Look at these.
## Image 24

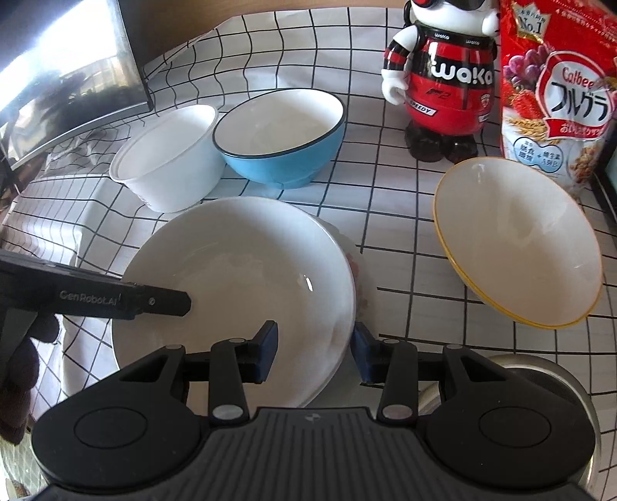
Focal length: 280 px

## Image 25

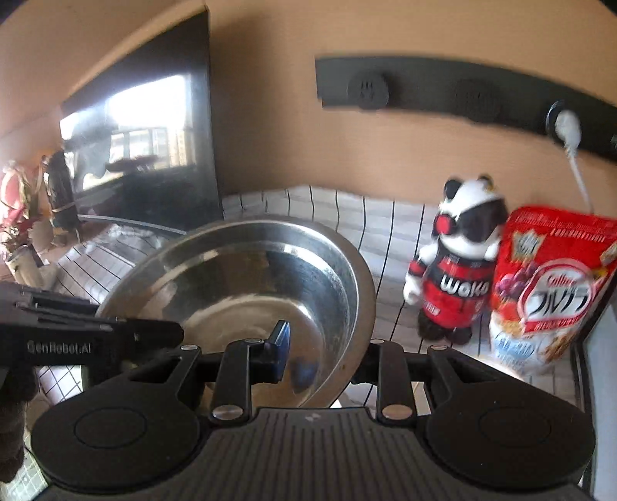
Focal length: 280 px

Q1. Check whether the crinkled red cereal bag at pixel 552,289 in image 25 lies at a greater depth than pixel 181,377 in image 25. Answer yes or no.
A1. yes

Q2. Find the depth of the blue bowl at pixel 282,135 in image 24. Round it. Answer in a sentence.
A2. That's 31 centimeters.

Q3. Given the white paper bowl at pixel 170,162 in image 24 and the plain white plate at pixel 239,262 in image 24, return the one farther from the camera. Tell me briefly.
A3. Looks like the white paper bowl.

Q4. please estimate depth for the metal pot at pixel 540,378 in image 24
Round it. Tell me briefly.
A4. 12 centimeters or so.

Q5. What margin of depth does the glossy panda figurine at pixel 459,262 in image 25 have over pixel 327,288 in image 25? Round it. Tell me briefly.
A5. Just about 15 centimeters.

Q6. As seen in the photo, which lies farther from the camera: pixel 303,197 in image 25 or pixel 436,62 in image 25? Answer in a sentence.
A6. That's pixel 303,197 in image 25.

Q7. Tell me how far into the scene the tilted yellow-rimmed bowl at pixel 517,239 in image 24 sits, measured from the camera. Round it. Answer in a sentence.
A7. It's 20 centimeters away.

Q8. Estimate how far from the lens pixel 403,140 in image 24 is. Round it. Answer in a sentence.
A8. Pixel 403,140 in image 24 sits about 33 centimeters away.

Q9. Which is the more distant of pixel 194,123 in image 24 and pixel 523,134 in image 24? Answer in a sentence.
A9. It would be pixel 194,123 in image 24.

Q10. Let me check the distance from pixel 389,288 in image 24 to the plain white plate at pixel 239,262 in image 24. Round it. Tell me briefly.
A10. Just about 12 centimeters.

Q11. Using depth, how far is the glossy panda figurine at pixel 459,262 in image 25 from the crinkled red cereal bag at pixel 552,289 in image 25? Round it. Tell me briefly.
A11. 14 centimeters or so.

